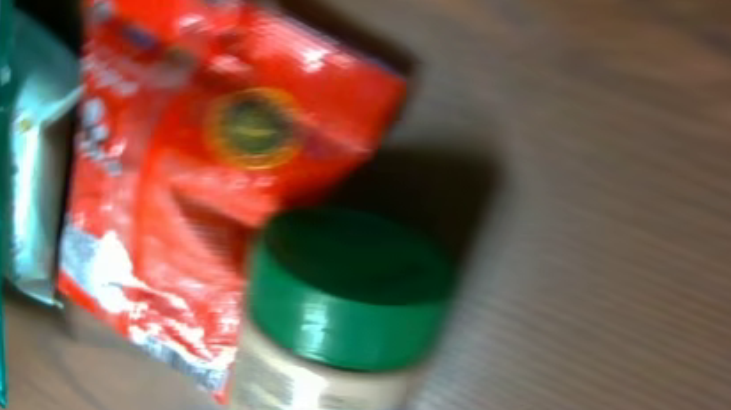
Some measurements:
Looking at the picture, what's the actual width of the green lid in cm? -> Approx. 6.1cm.
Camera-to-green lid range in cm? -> Approx. 17.5cm.
